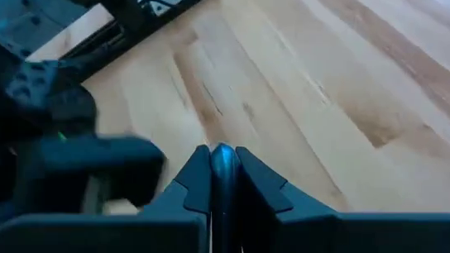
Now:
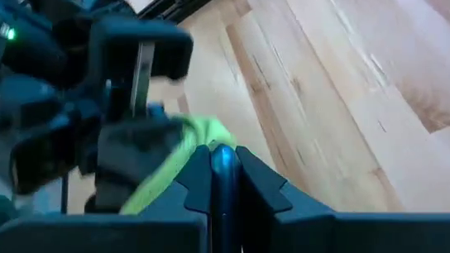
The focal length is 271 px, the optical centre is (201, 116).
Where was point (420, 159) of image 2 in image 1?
[371, 174]
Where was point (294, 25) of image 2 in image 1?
[240, 51]
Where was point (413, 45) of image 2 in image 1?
[349, 67]
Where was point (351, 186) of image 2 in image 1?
hidden
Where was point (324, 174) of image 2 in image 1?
hidden
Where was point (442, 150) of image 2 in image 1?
[388, 163]
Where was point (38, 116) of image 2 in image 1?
moved
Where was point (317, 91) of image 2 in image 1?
[267, 114]
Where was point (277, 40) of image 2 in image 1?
[225, 67]
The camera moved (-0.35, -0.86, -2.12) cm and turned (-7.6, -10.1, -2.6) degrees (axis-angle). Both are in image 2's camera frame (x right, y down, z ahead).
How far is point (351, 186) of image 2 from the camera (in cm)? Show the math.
Match in image 1: hidden, so can't triangulate
Depth by eye ≈ 25.4 cm
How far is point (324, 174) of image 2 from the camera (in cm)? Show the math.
Match in image 1: hidden, so can't triangulate
Depth by eye ≈ 27.1 cm
